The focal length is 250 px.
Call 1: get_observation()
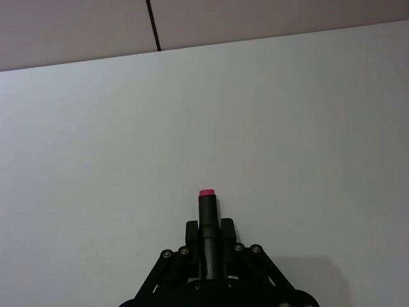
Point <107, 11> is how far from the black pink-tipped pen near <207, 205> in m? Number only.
0.246
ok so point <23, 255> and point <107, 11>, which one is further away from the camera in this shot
point <107, 11>
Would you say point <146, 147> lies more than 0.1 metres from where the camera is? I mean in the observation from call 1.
yes
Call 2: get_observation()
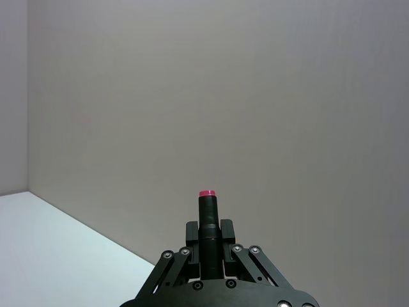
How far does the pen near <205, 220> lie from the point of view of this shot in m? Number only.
0.153
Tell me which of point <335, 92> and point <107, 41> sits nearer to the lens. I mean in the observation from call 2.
point <335, 92>
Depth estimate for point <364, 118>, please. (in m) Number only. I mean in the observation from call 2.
0.285
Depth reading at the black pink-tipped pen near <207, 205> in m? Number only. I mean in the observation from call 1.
0.170
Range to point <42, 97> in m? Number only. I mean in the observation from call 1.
0.280
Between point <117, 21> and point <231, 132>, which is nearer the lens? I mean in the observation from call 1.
point <231, 132>
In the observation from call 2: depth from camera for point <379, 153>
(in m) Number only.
0.280
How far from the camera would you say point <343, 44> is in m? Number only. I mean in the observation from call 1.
0.293
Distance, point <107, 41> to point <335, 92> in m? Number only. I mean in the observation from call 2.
0.412
